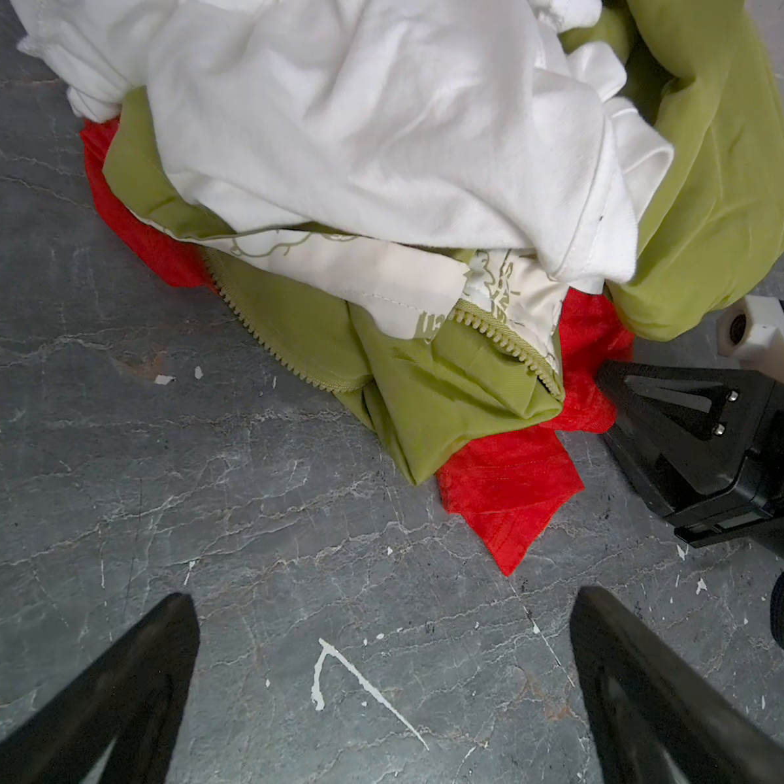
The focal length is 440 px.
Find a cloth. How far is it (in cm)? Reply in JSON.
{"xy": [398, 121], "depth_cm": 14.7}
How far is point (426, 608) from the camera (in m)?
0.215
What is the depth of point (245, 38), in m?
0.159
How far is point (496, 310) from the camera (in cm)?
17.8
